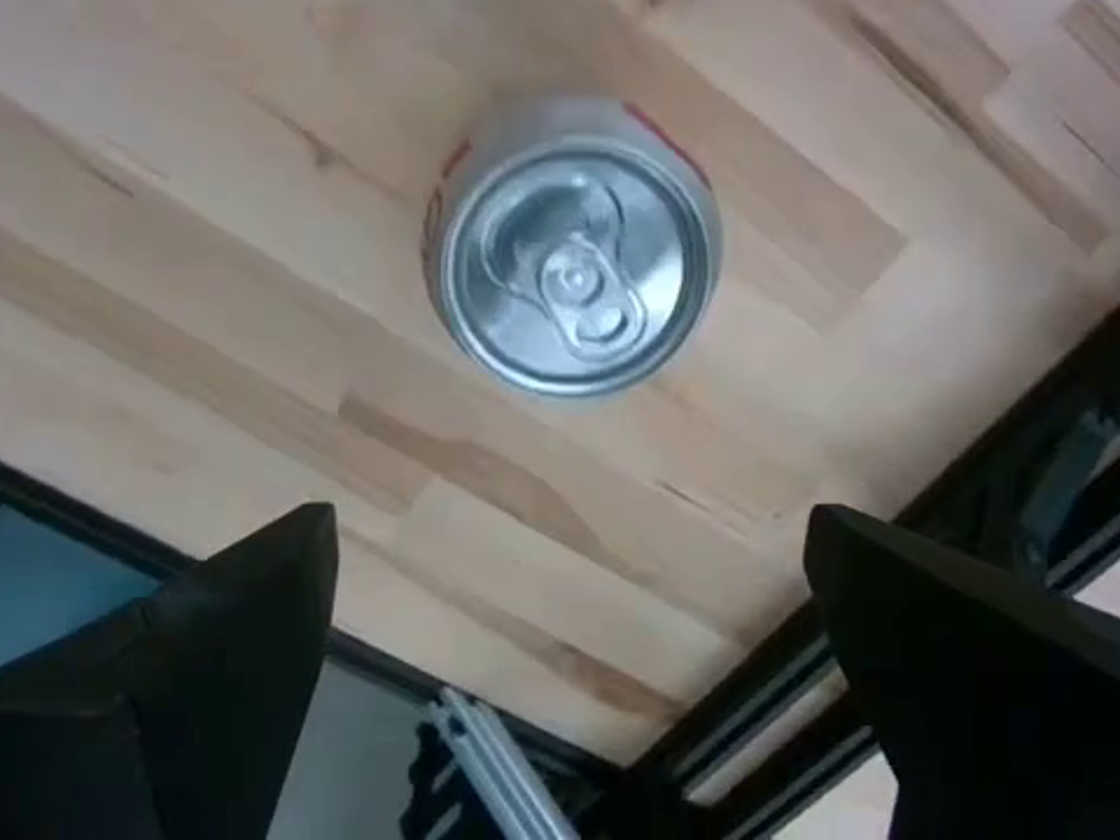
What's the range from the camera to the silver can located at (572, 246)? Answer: Approximately 149 millimeters.
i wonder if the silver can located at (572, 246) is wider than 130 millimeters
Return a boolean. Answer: False
